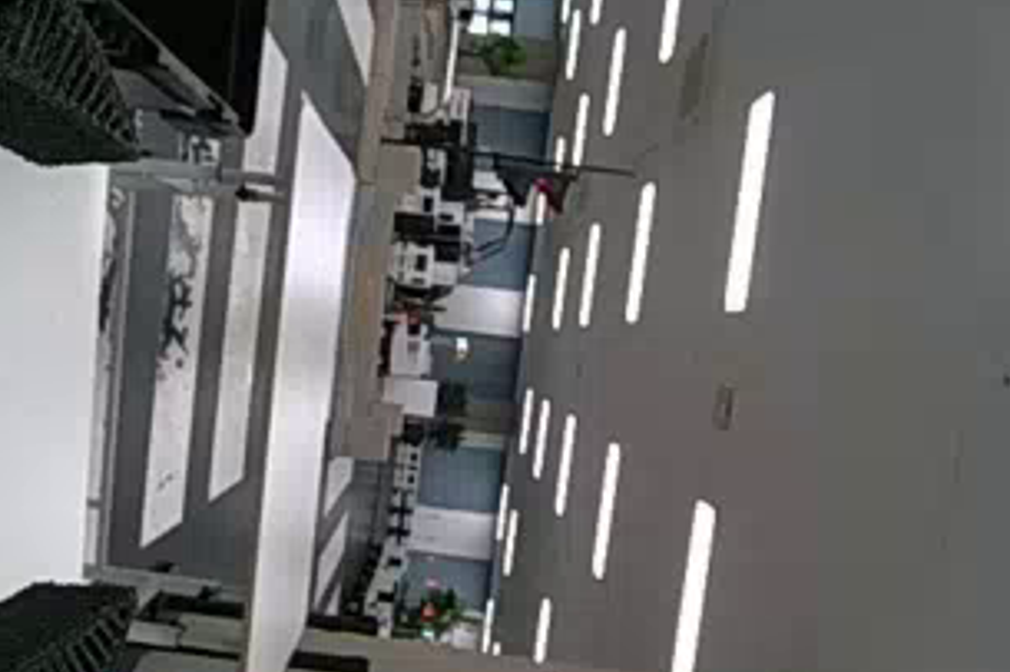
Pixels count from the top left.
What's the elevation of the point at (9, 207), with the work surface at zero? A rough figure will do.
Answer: 0cm
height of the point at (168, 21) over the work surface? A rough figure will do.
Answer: 9cm
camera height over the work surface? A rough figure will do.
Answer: 29cm
